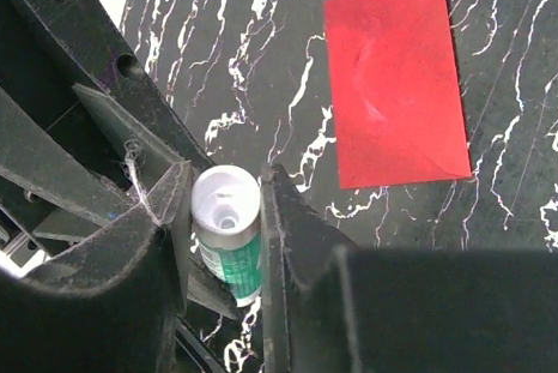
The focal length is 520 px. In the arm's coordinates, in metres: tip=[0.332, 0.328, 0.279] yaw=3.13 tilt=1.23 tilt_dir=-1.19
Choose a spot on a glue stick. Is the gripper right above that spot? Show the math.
Glue stick: at (226, 191)
Spot straight below the gripper: (540, 189)
Error right in the picture: about 0.007 m, ignoring height (the point only appears left of the landing spot because of the viewpoint)
Error up in the picture: about -0.005 m
Picture right, in the arm's axes = (cos(yaw), sin(yaw)) = (cos(3.13), sin(3.13)) = (-1.000, 0.012)
Picture up, in the arm's axes = (-sin(yaw), cos(yaw)) = (-0.012, -1.000)
Move = error right * picture right + error up * picture up = 0.007 * (-1.000, 0.012) + (-0.005) * (-0.012, -1.000) = (-0.007, 0.005) m
Target = tip + move = (0.332, 0.328) + (-0.007, 0.005) = (0.325, 0.333) m
Length of the move = sqrt((-0.007)^2 + 0.005^2) = 0.009 m
Lined up (within 0.02 m)? 0.009 < 0.02, so yes
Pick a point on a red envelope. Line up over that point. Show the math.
Red envelope: at (396, 95)
Spot straight below the gripper: (540, 189)
Error right in the picture: about -0.093 m
Error up in the picture: about 0.075 m
Picture right, in the arm's axes = (cos(yaw), sin(yaw)) = (cos(3.13), sin(3.13)) = (-1.000, 0.012)
Picture up, in the arm's axes = (-sin(yaw), cos(yaw)) = (-0.012, -1.000)
Move = error right * picture right + error up * picture up = -0.093 * (-1.000, 0.012) + 0.075 * (-0.012, -1.000) = (0.092, -0.076) m
Target = tip + move = (0.332, 0.328) + (0.092, -0.076) = (0.424, 0.252) m
Length of the move = sqrt(0.092^2 + (-0.076)^2) = 0.119 m
Lined up before moving (within 0.02 m)? 0.119 >= 0.02, so no
